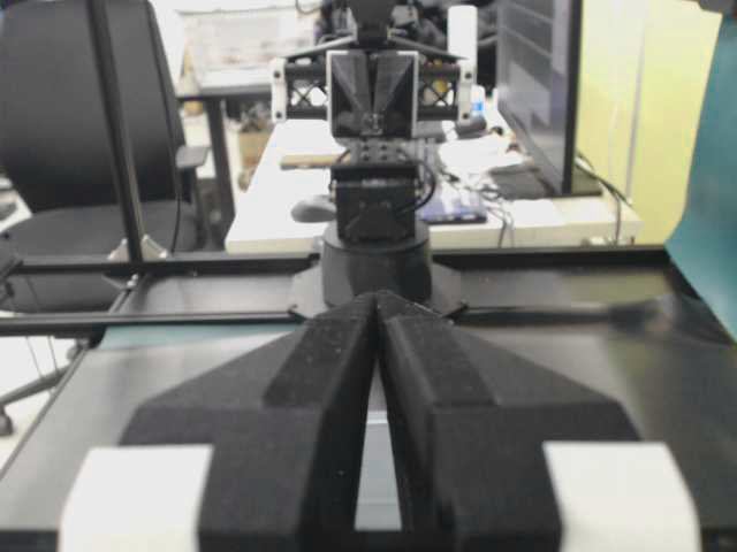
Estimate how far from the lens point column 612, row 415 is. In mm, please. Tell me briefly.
The distance from the camera to point column 612, row 415 is 85 mm.

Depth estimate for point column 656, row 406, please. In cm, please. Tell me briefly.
The estimated depth of point column 656, row 406 from the camera is 65 cm.

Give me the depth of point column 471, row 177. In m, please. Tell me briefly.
Point column 471, row 177 is at a depth of 1.33 m.

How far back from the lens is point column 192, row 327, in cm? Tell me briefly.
Point column 192, row 327 lies at roughly 80 cm from the camera.

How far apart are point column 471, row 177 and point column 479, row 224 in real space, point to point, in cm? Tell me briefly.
Straight-line distance, point column 471, row 177 to point column 479, row 224: 20 cm.

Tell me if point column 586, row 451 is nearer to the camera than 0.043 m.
no

